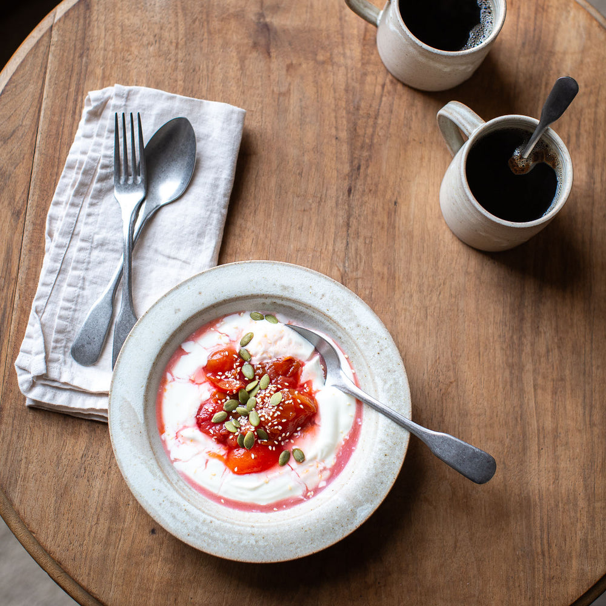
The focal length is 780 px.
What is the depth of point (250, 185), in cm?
63.7
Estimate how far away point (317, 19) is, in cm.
65.4
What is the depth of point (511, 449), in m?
0.607
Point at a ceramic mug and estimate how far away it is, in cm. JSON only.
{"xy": [460, 191], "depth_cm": 58.5}
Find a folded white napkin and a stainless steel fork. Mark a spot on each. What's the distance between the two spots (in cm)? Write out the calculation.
Folded white napkin: pixel (102, 239), depth ≈ 61.4 cm
Stainless steel fork: pixel (129, 209), depth ≈ 61.2 cm
Offset across the image ≈ 3.2 cm
Depth offset = 61.4 − 61.2 = 0.2 cm
Straight-line distance = √(offset across the image² + depth offset²) = √(3.2² + 0.2²) = 3.2 cm
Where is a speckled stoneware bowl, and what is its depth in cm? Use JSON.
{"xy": [308, 312], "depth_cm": 58.1}
